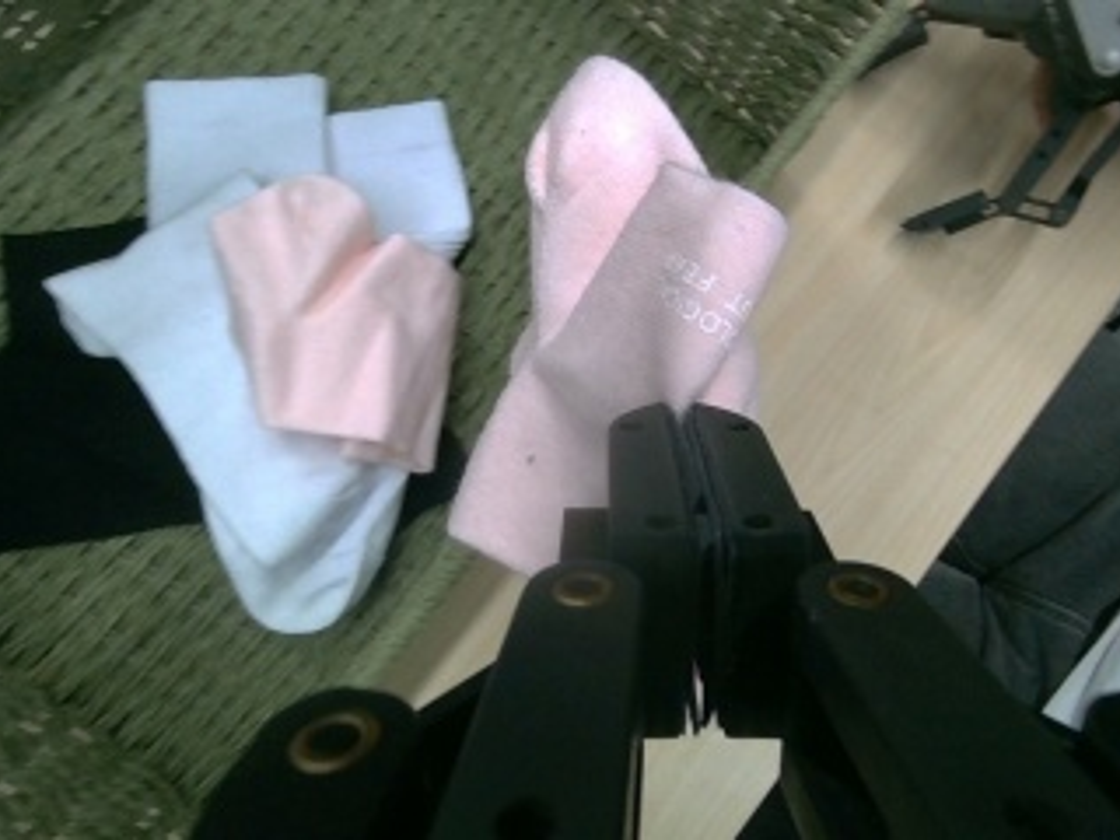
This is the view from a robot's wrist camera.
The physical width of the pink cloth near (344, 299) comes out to 0.077m.
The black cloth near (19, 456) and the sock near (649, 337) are 0.265m apart.
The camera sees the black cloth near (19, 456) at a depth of 0.275m.
